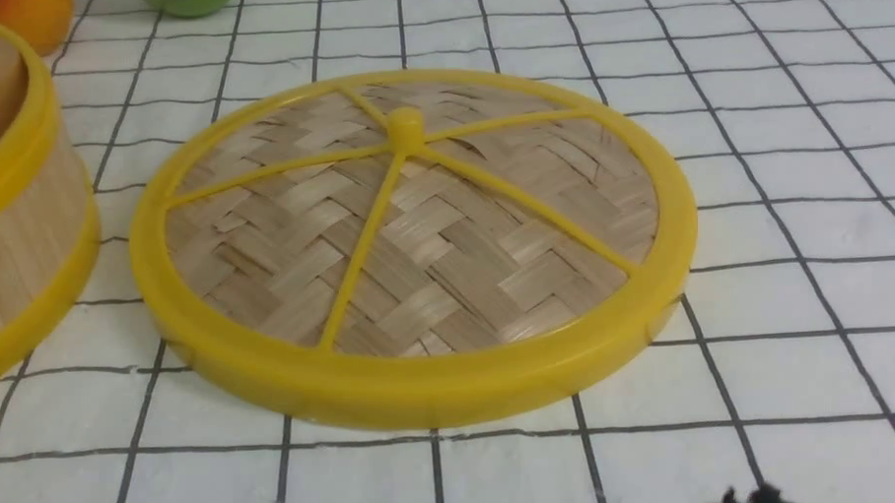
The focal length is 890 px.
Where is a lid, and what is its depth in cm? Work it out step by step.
Position in the image: (415, 216)
Edge pixels: (137, 223), (692, 207)
Apparent span = √((692 − 137)² + (223 − 207)²) = 555 px
True span ≈ 21.3 cm
Depth = focal length × true span ÷ apparent span = 890 × 21.3 ÷ 555 = 34.2 cm
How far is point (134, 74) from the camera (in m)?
0.50
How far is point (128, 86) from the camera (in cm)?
48.5
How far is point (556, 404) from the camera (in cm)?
29.2
